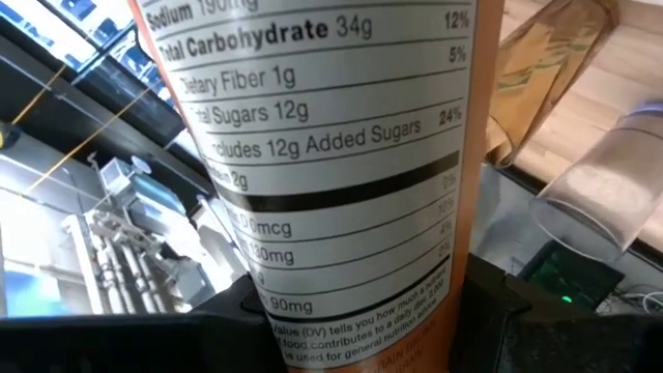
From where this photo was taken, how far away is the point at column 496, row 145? 302 millimetres
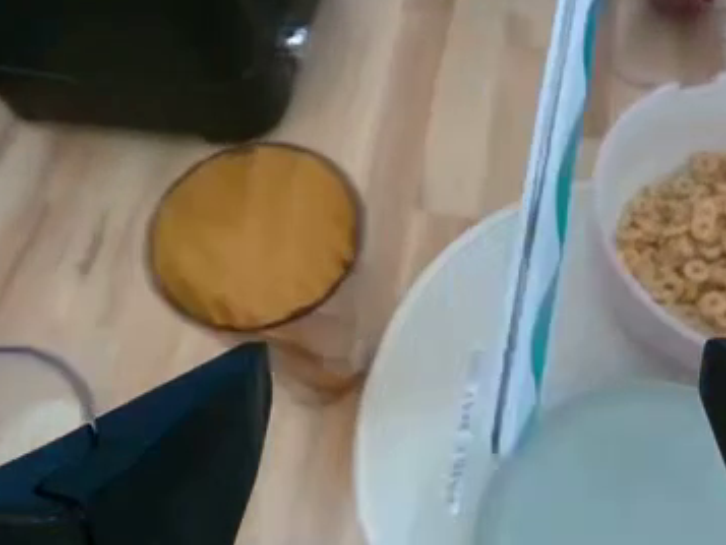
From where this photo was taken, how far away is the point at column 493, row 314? 415 millimetres
